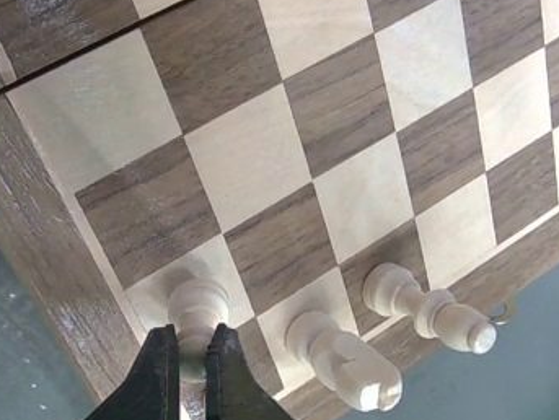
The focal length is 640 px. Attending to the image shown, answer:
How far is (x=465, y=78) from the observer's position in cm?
20.3

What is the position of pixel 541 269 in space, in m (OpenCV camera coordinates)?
(0.098, 0.023, 0.252)

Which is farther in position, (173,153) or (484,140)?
(484,140)

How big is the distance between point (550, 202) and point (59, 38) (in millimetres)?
182

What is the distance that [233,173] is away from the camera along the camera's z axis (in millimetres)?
169

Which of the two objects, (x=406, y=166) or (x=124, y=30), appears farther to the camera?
(x=406, y=166)

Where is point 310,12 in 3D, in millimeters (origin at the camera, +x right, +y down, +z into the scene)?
(7, -50, 169)

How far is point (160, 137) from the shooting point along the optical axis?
15.6 cm

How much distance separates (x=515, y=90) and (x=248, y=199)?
99 millimetres

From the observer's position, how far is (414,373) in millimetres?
270

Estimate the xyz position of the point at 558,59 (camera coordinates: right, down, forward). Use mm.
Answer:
(89, -48, 223)

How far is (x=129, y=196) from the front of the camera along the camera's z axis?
0.509 feet

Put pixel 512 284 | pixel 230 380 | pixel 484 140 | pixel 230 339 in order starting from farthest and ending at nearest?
pixel 512 284, pixel 484 140, pixel 230 339, pixel 230 380

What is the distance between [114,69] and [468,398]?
0.226 m

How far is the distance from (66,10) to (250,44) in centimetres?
4.6

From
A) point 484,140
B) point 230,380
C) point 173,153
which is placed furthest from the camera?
point 484,140

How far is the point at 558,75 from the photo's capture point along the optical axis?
0.225 m

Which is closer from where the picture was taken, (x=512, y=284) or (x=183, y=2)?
(x=183, y=2)

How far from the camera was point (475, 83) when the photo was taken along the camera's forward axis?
0.206 metres

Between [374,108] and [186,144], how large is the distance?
58 millimetres

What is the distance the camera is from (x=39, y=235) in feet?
0.477

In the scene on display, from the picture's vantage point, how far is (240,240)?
176mm

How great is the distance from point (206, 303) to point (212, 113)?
0.048 m
